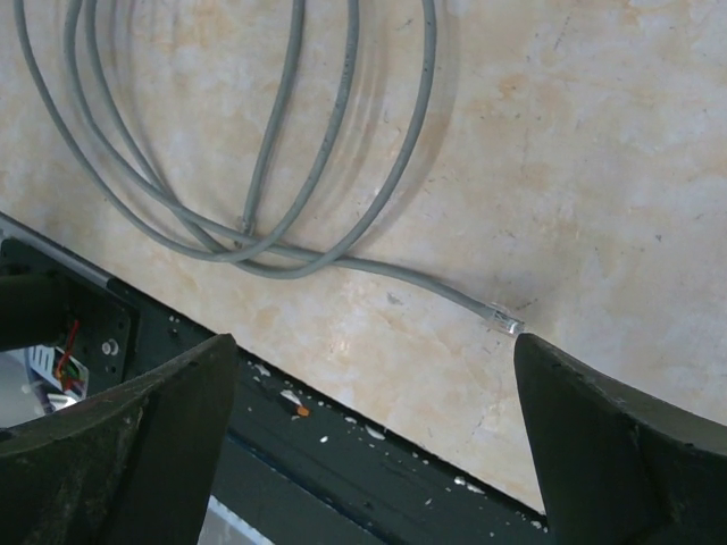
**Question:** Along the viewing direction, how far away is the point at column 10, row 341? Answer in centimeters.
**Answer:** 40.2 centimeters.

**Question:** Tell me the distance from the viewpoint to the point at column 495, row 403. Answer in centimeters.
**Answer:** 26.6 centimeters.

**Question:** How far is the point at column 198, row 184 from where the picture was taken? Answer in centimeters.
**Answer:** 36.6 centimeters.

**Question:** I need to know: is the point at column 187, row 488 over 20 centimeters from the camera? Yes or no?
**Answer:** No.

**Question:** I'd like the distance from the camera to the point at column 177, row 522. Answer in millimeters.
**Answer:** 106 millimeters.

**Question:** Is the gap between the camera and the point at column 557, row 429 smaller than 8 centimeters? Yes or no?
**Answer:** No.

